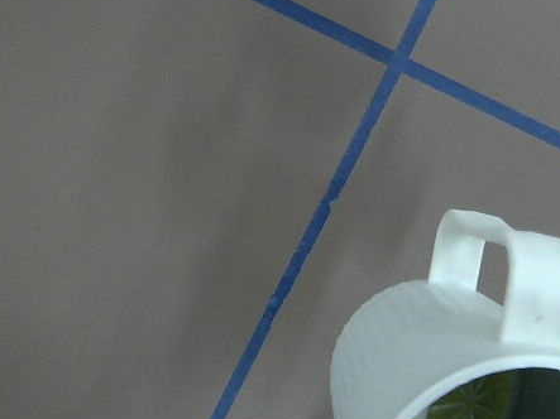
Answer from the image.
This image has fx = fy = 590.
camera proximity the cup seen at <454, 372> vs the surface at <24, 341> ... cup seen at <454, 372>
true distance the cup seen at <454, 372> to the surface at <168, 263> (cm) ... 29
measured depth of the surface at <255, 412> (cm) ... 44
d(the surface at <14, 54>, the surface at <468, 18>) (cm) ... 28
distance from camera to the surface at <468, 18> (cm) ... 36
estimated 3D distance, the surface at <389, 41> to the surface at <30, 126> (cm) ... 23
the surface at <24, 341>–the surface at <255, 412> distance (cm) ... 17
